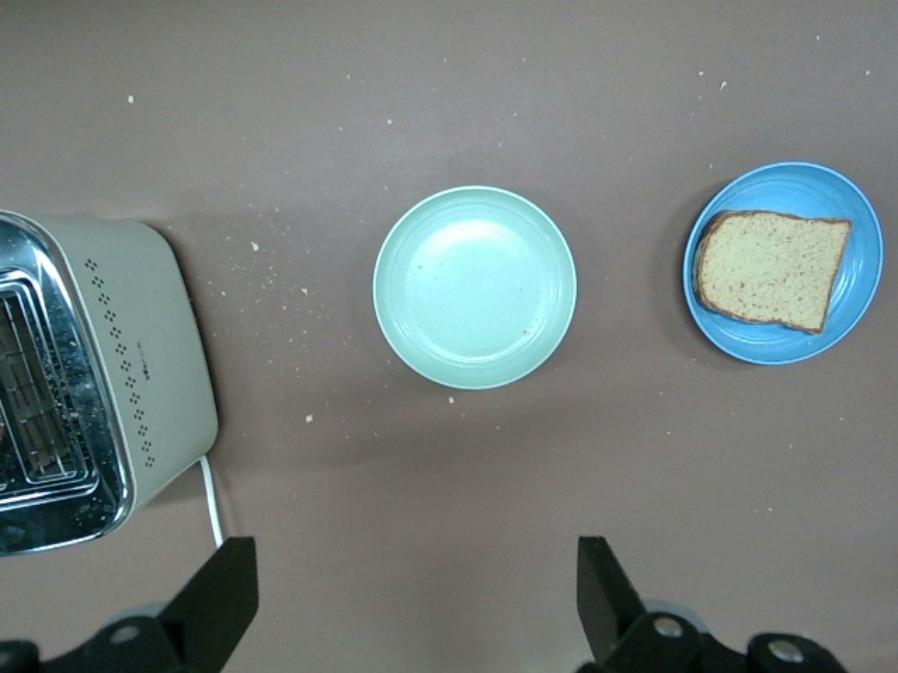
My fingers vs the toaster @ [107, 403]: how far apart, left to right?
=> left by 23.8 centimetres
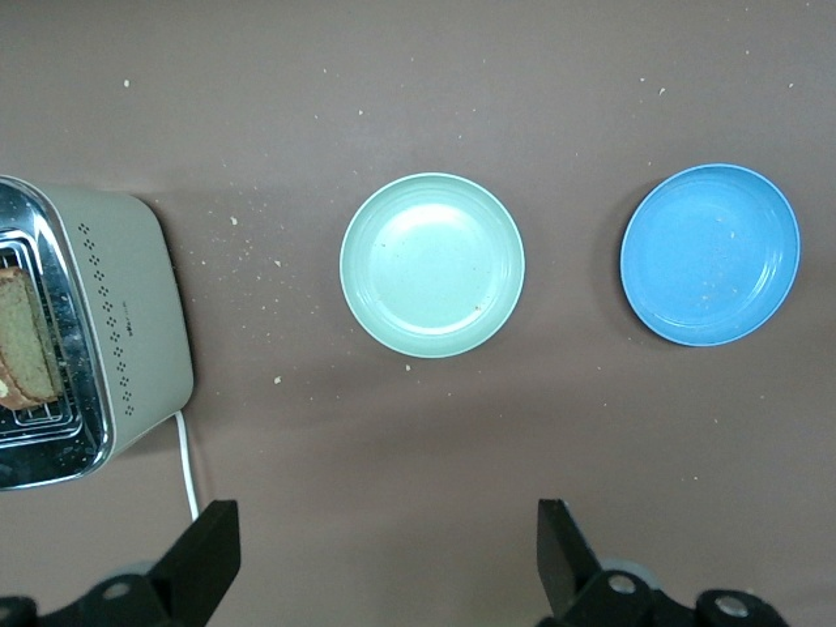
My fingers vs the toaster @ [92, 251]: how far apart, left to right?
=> left by 26.1 centimetres
